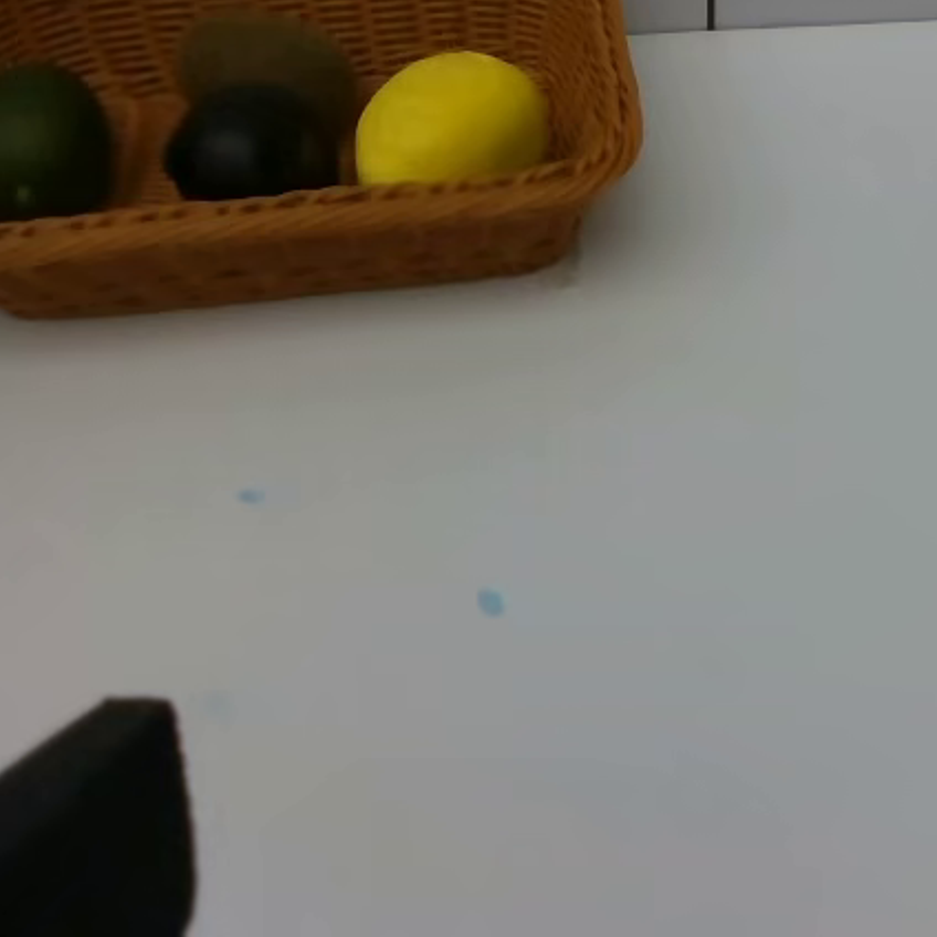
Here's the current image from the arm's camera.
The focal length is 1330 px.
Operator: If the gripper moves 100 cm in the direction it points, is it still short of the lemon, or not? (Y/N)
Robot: N
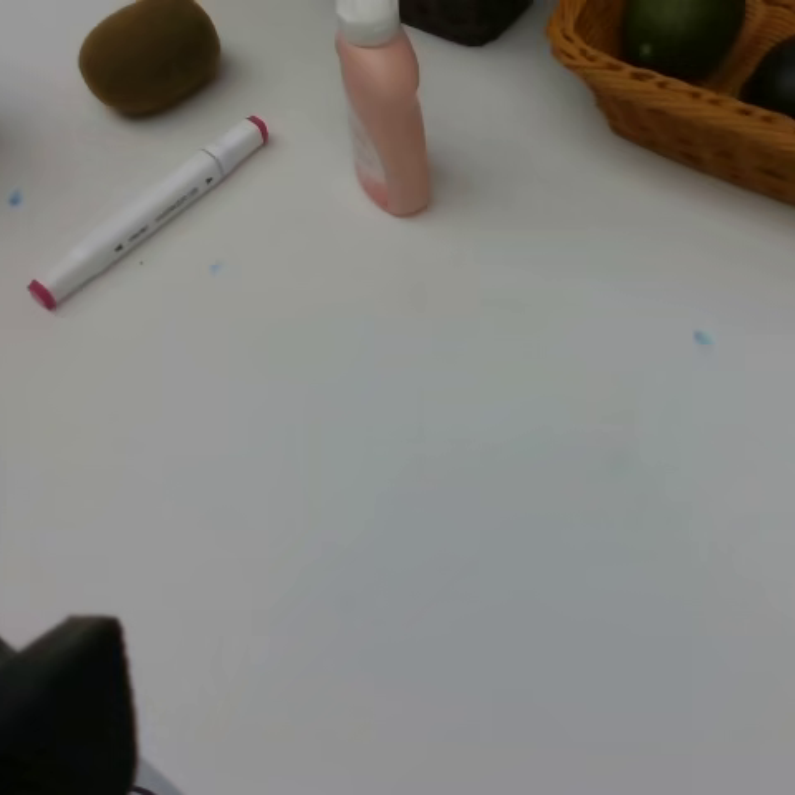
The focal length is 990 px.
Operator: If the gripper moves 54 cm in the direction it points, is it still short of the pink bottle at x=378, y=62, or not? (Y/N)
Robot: N
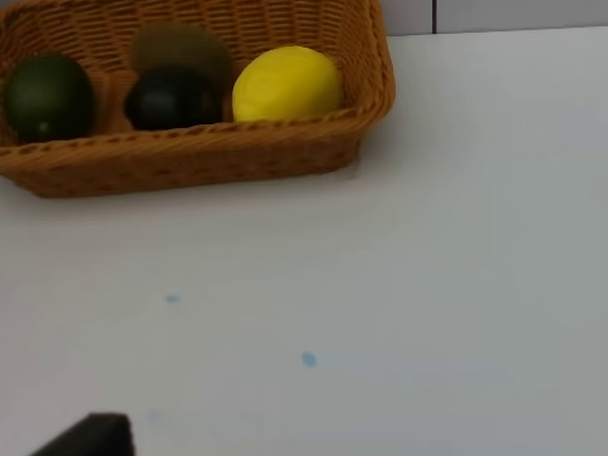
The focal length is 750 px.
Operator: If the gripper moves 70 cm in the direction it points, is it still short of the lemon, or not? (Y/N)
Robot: N
